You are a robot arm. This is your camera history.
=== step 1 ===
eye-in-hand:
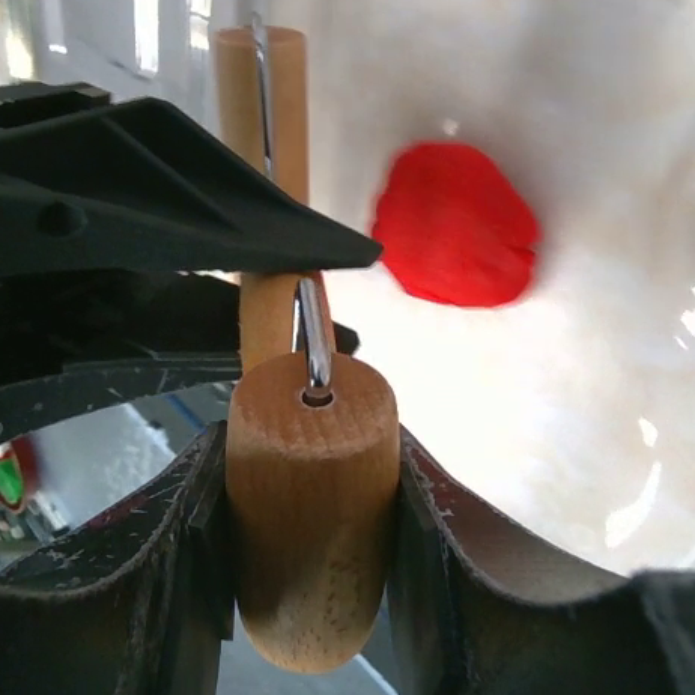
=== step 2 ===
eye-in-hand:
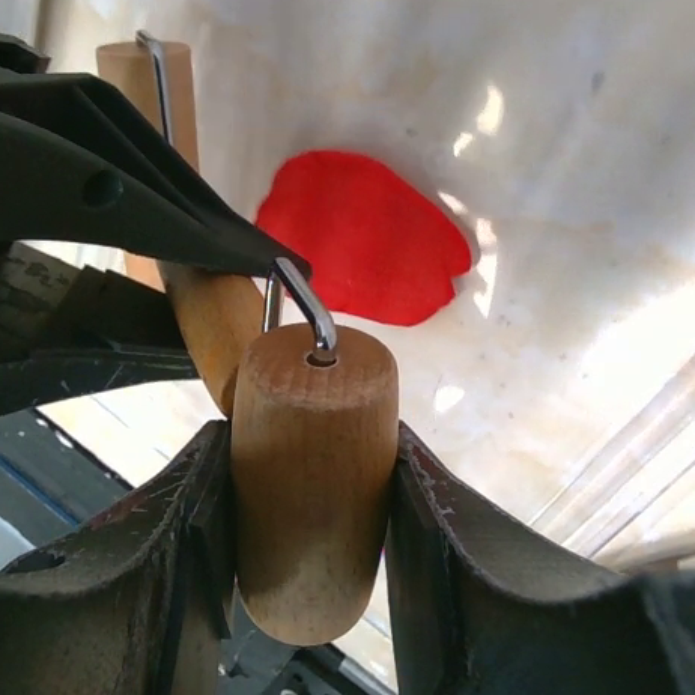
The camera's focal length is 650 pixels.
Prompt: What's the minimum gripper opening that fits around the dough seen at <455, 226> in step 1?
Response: ~6.1cm

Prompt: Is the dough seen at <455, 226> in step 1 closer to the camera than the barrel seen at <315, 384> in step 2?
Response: No

